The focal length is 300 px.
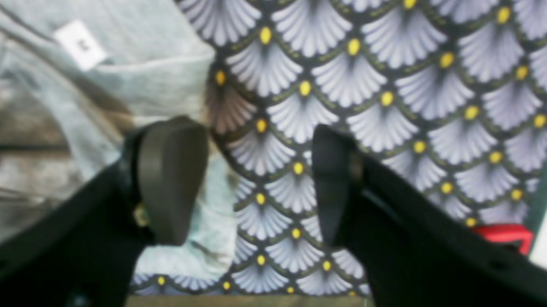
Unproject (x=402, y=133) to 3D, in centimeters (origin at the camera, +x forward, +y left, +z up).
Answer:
(15.4, -6.5, 1.0)

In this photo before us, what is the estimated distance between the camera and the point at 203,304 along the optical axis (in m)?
0.18

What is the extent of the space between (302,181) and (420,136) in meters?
0.06

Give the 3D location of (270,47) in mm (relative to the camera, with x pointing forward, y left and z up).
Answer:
(135, 2, 48)

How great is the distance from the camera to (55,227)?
0.194 ft

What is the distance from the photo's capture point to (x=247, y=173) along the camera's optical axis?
0.15 m

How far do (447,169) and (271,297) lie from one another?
0.13 metres

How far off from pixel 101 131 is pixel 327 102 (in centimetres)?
10.2

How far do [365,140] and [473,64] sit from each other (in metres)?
0.06

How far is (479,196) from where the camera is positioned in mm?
170

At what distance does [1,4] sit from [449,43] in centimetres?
19.3

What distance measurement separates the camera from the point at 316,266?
7.02 inches

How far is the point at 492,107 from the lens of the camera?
0.500 ft

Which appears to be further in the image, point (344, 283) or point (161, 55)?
point (344, 283)

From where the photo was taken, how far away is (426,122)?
15.3 cm

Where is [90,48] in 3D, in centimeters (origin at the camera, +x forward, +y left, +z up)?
(11.8, 7.6, 4.4)

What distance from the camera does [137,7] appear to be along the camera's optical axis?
0.396 feet

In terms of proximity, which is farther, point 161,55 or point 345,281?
point 345,281

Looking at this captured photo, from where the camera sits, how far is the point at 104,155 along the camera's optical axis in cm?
11.9

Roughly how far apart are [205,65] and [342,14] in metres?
0.06
